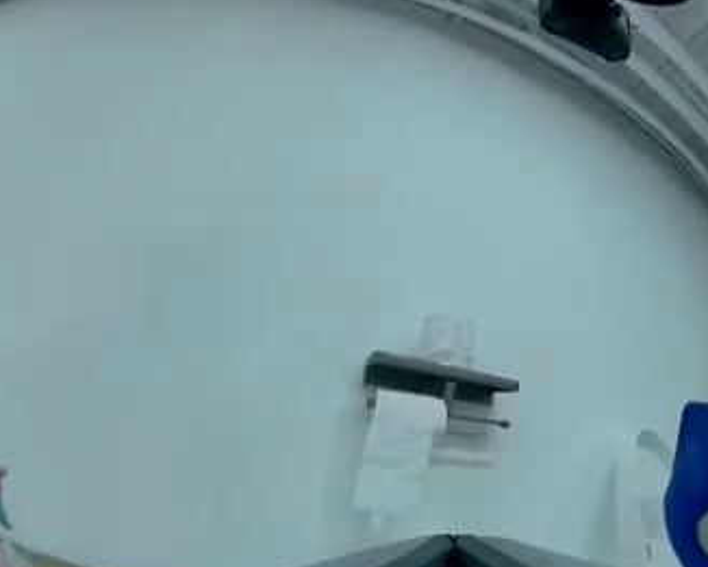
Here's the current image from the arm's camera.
How much distance separates the camera from the spot at (402, 394)?
A. 24.0 cm
B. 79.6 cm
C. 35.8 cm
D. 53.4 cm
Answer: D. 53.4 cm
What is the distance between the camera and the spot at (255, 355)?
A. 62.3 cm
B. 111.4 cm
Answer: A. 62.3 cm
Quick sanity check: the spot at (435, 177) more than 69 cm out from the camera?
A. No
B. Yes
Answer: B. Yes
From where this photo was taken, how far away is the spot at (381, 505)?
A. 42.9 cm
B. 78.5 cm
Answer: A. 42.9 cm
Work out which of the spot at (285, 431) and the spot at (409, 263) is closer to the camera.
A. the spot at (409, 263)
B. the spot at (285, 431)
Answer: B. the spot at (285, 431)
